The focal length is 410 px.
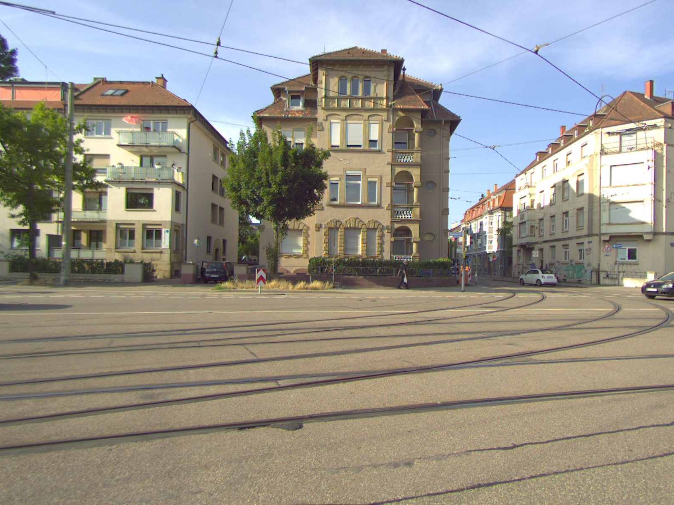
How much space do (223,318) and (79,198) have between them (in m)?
29.6

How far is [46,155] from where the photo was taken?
23716 mm

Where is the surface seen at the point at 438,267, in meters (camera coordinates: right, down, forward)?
(7.13, 0.98, 29.15)

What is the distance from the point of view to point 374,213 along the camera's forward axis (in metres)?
30.6

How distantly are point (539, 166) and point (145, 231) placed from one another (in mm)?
46065

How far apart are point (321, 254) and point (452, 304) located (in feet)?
45.8

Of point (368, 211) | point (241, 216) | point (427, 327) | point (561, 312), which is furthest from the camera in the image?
point (241, 216)

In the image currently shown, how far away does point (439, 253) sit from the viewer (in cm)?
3055

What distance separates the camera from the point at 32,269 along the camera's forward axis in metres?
23.7

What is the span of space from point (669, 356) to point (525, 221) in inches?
2015

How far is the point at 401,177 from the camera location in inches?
1283

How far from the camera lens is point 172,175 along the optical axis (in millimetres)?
32896

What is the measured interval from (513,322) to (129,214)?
29.0m

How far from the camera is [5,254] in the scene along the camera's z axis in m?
28.6

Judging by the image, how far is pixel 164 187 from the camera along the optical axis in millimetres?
30810

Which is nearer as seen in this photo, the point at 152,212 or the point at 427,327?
the point at 427,327

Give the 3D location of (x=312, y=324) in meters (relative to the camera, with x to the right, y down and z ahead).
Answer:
(-0.55, 1.54, 9.22)

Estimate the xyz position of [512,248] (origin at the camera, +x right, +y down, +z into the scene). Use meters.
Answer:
(25.76, -0.62, 60.91)

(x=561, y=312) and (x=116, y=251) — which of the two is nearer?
(x=561, y=312)

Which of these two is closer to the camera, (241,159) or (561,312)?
(561,312)

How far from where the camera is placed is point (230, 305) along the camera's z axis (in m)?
12.4

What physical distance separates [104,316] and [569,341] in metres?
10.0

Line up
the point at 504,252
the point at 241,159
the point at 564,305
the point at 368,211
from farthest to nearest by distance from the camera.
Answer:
the point at 504,252
the point at 368,211
the point at 241,159
the point at 564,305
